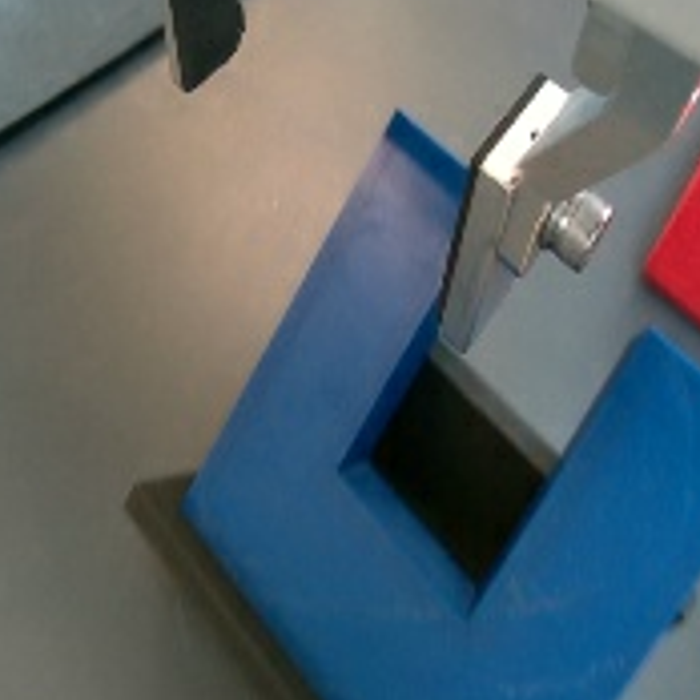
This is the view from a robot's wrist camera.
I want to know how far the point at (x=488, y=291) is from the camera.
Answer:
13.1 cm.
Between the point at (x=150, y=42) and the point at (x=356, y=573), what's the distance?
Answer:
22.9 cm.
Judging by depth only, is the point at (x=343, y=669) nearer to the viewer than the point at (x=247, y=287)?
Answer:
Yes.
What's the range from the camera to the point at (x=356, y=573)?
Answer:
15.6 cm.
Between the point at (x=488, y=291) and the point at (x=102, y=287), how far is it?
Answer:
15.9 cm.
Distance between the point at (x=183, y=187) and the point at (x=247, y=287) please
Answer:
4.8 cm.
